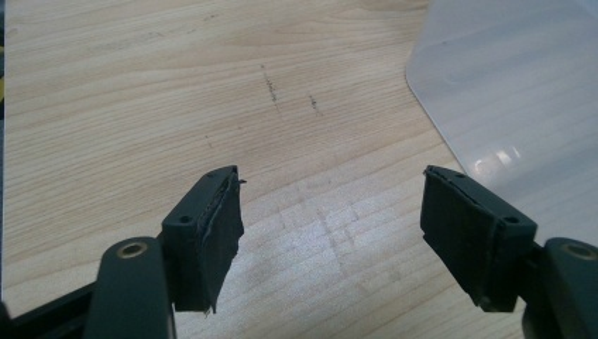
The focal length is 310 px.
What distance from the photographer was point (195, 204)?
0.246 ft

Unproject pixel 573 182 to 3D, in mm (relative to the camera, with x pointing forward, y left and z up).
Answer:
(156, -142, -8)

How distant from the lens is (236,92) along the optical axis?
183mm

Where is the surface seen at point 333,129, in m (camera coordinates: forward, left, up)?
(0.172, -0.020, 0.022)

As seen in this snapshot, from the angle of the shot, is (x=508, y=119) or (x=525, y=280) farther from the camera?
(x=508, y=119)

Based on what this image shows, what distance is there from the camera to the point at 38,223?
0.148 metres

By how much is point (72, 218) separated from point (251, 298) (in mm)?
98

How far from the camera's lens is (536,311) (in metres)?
0.063

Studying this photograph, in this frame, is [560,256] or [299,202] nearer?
[560,256]

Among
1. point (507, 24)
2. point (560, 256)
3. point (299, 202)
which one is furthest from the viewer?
point (507, 24)

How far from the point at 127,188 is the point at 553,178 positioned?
8.67 inches

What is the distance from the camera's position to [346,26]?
0.677 feet

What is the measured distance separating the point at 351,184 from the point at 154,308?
0.121 m

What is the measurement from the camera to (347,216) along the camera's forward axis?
15.1 cm

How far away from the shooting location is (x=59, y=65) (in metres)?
0.190

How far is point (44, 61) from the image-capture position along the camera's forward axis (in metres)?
0.192

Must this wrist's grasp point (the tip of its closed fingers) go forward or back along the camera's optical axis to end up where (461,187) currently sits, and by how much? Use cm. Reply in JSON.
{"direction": "back", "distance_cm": 2.9}

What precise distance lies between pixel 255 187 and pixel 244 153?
21mm

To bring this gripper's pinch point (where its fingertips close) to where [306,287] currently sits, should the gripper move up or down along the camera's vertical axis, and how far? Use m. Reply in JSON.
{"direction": "down", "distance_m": 0.047}

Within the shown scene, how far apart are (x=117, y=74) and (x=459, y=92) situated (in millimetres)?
207

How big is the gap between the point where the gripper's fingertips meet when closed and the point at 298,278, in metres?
0.052

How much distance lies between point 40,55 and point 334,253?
220 millimetres

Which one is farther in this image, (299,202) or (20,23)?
(20,23)

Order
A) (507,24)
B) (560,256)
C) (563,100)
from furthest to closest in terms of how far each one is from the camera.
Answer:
(507,24), (563,100), (560,256)

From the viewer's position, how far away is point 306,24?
207 mm

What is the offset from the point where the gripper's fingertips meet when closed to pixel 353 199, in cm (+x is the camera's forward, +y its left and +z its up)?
(4.2, -1.7, -0.9)

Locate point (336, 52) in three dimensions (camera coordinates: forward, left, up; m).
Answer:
(0.196, -0.025, 0.074)
